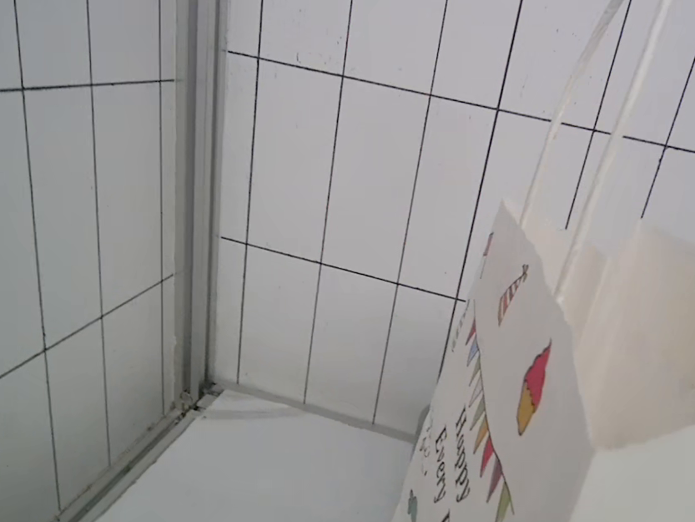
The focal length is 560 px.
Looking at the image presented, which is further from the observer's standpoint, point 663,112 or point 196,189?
point 196,189

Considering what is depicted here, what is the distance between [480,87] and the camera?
0.445m

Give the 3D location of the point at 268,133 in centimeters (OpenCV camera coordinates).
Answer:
(-6.5, -10.1, 50.4)

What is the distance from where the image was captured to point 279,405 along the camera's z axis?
1.748 feet

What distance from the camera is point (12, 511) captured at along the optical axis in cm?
39.5

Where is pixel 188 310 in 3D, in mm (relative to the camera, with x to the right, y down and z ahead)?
(-146, 46, 543)

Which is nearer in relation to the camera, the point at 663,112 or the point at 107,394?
the point at 663,112

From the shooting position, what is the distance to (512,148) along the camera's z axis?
1.478 feet

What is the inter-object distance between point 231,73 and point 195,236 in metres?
0.136

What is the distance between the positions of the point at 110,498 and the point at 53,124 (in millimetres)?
250

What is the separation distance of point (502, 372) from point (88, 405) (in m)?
0.381

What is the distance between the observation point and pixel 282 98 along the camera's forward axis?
49.2 cm

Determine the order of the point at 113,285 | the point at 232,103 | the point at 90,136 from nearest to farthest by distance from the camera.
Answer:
the point at 90,136 < the point at 113,285 < the point at 232,103

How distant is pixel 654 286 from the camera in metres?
0.264

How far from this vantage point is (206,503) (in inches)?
16.36

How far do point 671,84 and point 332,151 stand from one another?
10.42 inches

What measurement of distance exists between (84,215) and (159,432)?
7.84 inches

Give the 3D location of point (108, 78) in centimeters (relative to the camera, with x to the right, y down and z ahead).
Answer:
(-16.3, -11.6, 42.0)

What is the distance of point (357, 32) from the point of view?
46.0 cm

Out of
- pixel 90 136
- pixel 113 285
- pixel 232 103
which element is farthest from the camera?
pixel 232 103

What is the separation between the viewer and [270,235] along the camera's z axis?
1.734 feet

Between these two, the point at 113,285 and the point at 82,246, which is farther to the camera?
the point at 113,285

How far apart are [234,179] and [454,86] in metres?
0.207
